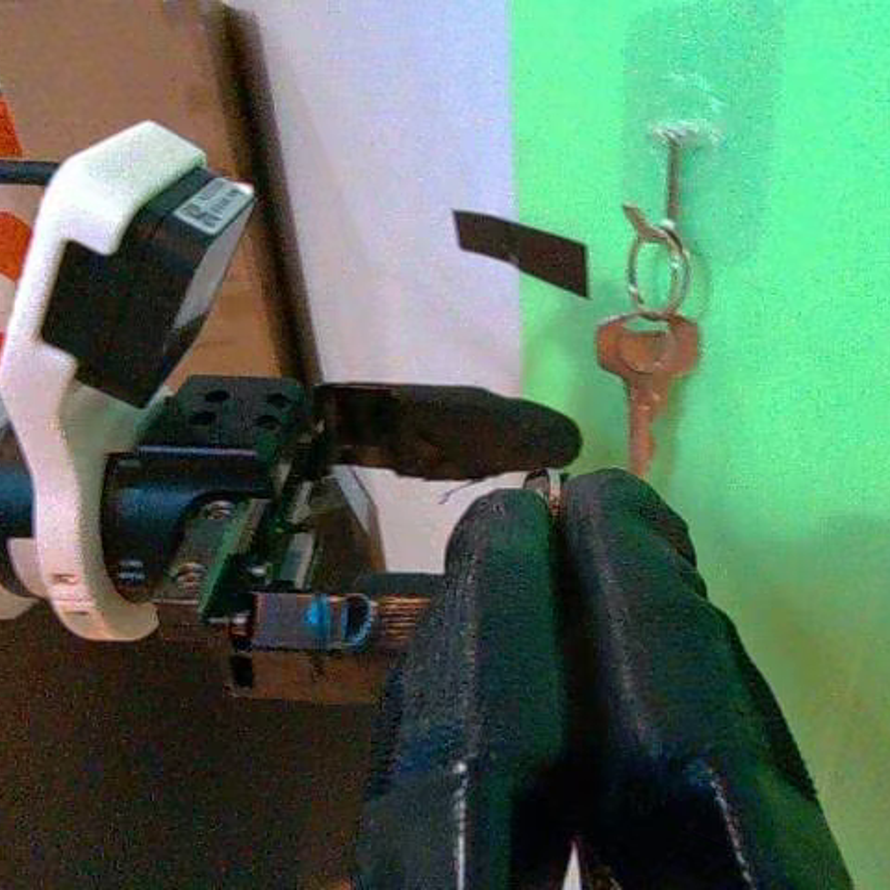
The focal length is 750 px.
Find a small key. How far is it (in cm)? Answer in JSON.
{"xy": [648, 360], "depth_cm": 18.9}
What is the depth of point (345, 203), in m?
0.487
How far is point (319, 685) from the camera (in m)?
0.152
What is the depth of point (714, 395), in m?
0.186
